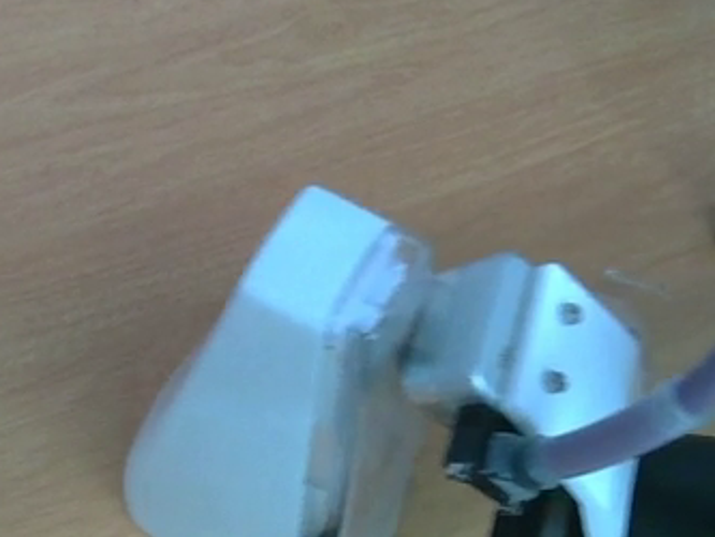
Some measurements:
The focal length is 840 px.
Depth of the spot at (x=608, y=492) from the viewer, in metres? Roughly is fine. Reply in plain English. From where the picture was taken, the spot at (x=608, y=492) is about 0.22 metres away.
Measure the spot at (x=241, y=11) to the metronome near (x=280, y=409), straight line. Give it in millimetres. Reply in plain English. Between the spot at (x=241, y=11) and the metronome near (x=280, y=409), the distance is 361 millimetres.
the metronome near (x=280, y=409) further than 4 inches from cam yes
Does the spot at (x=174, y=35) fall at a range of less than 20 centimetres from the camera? no
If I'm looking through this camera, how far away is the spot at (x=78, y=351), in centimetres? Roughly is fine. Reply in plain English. The spot at (x=78, y=351) lies at roughly 39 centimetres from the camera.
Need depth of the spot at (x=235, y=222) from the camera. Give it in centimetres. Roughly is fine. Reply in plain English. From the lens, the spot at (x=235, y=222) is about 45 centimetres away.
